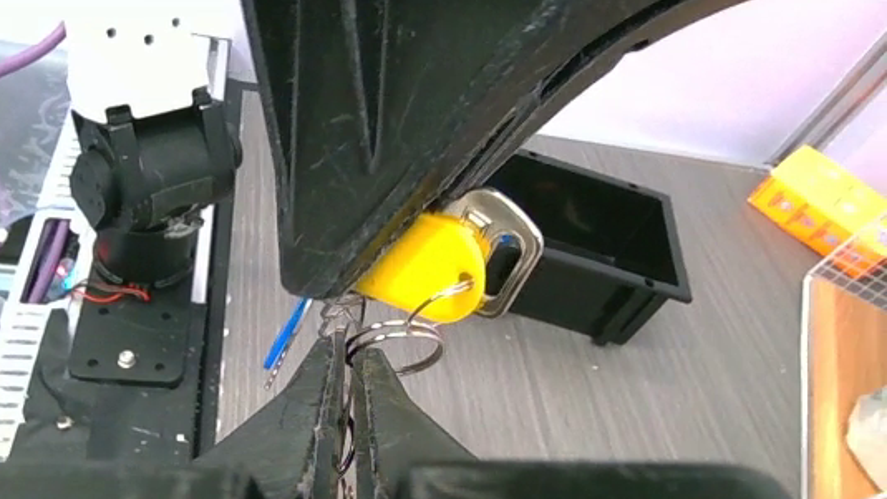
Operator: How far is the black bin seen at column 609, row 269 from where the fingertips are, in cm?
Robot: Distance from the claw tips to the black bin seen at column 609, row 269 is estimated at 36.6 cm.
